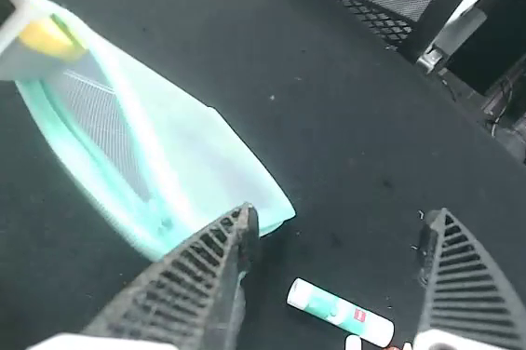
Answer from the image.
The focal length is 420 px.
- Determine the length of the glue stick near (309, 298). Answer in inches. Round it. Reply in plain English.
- around 3 inches
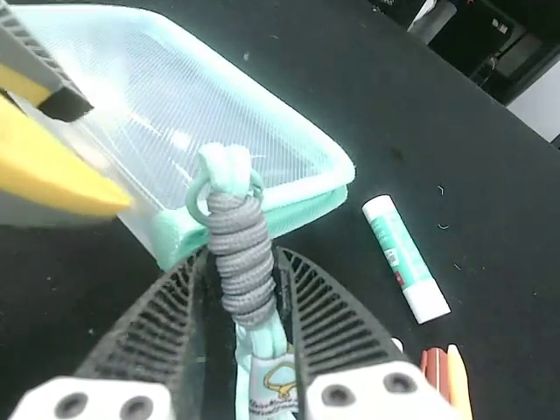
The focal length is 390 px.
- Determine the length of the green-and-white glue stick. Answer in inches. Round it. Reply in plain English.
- around 3 inches
